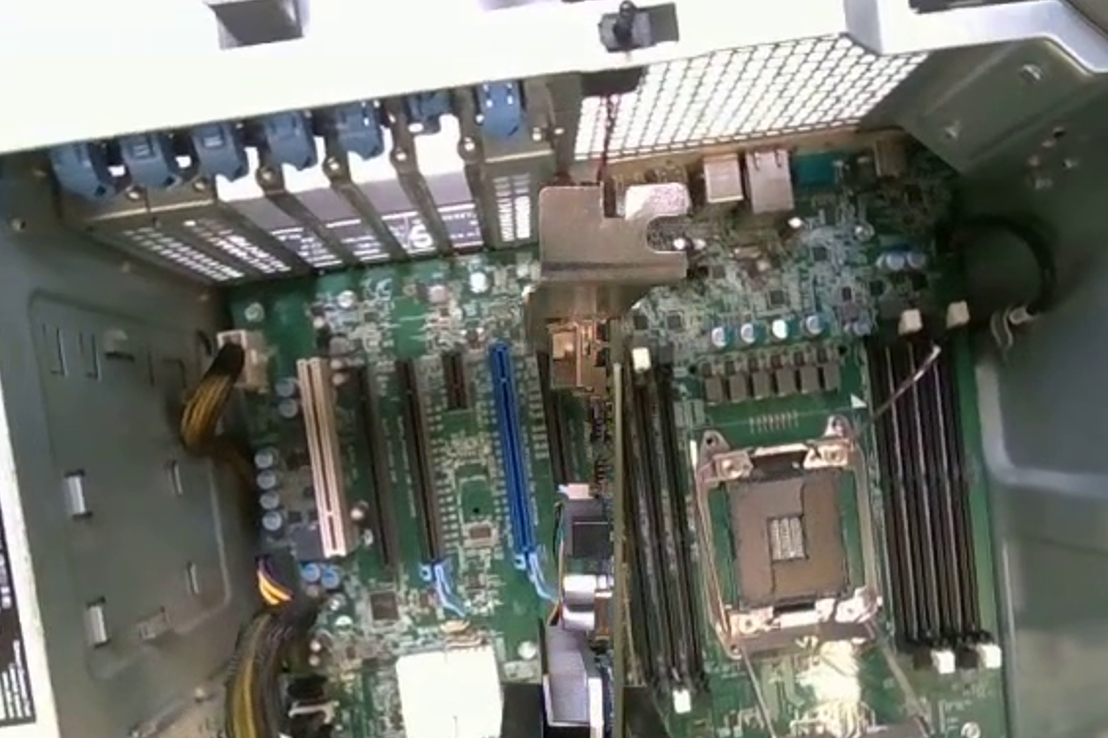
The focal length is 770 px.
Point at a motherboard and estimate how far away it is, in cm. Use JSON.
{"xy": [810, 574], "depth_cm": 34.1}
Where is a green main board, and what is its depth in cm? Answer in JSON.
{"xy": [763, 269], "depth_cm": 32.8}
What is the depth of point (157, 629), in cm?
26.0
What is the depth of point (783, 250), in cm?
33.6
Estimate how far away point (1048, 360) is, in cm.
29.4
